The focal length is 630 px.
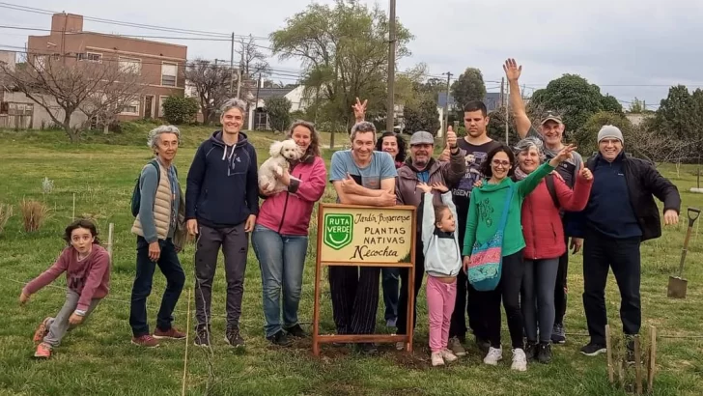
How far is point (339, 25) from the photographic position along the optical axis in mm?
47625

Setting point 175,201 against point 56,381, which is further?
point 175,201

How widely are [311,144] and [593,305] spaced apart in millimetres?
2766

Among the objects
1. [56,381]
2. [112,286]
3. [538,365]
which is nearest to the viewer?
[56,381]

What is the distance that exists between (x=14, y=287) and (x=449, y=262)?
4.91 metres

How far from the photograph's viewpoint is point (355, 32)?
47375 mm

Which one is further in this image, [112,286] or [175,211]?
[112,286]

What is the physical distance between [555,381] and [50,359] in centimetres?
376

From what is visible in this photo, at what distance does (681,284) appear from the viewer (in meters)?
7.83

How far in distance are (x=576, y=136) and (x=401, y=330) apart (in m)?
38.1

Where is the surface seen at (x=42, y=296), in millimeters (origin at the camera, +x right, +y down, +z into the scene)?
(-3245, 1028, 6598)

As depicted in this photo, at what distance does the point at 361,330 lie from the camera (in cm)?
521

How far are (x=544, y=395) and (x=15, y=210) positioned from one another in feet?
35.1

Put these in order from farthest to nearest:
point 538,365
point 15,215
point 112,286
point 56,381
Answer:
point 15,215, point 112,286, point 538,365, point 56,381

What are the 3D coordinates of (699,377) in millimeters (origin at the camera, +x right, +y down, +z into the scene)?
(2691, 1385, 4863)

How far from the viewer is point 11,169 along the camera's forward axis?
64.6 ft

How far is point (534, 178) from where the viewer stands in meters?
4.80

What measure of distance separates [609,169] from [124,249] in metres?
7.10

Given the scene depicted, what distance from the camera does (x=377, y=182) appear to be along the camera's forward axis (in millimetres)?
5184

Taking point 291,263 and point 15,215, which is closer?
point 291,263

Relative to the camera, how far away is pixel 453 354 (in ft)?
16.8

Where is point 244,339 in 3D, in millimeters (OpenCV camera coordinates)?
(-928, 1230, 5473)

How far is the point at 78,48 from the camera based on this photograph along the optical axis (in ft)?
165
